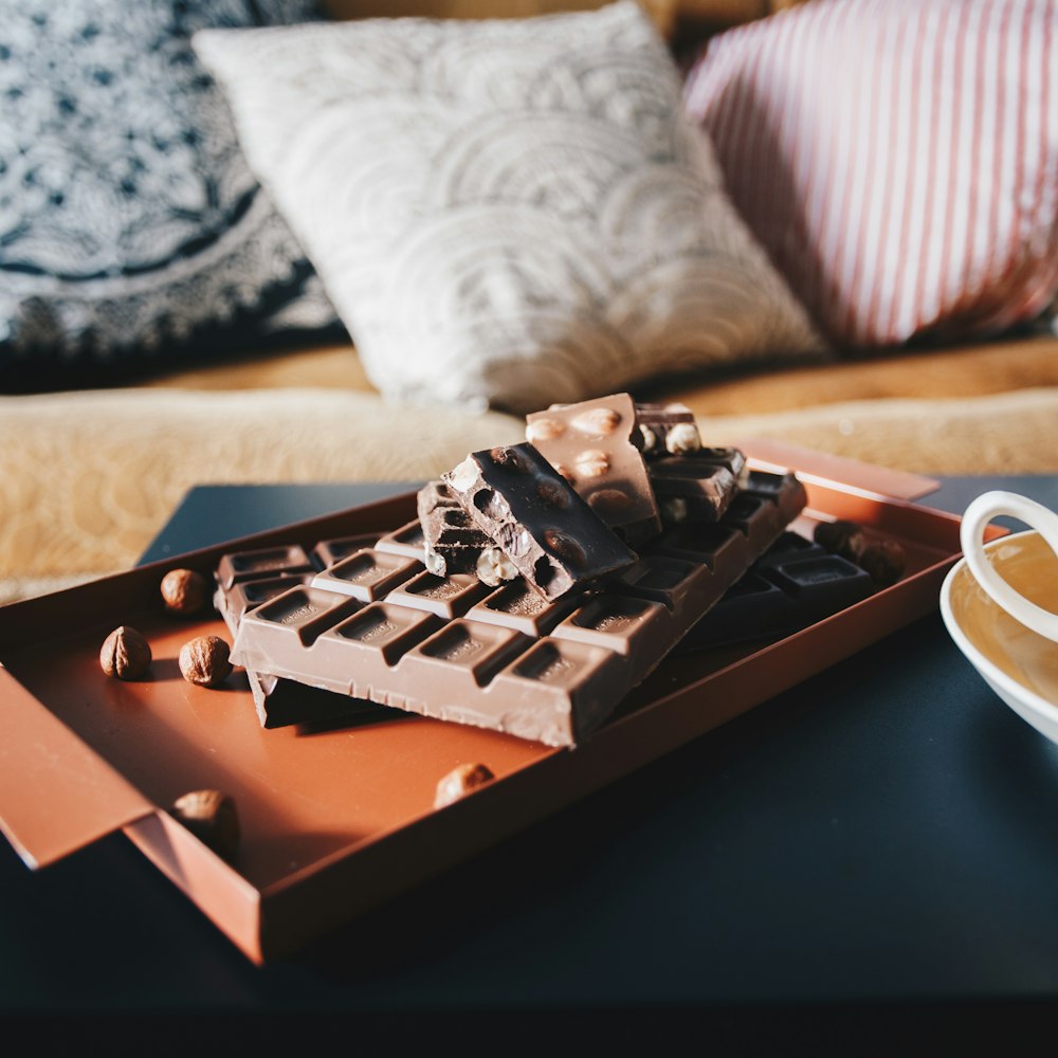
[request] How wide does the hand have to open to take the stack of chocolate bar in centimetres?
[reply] 8.3
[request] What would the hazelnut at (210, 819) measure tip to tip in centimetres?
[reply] 1.7
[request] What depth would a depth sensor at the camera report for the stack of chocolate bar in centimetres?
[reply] 42.7
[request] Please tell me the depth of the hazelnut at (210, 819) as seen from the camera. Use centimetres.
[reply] 35.5
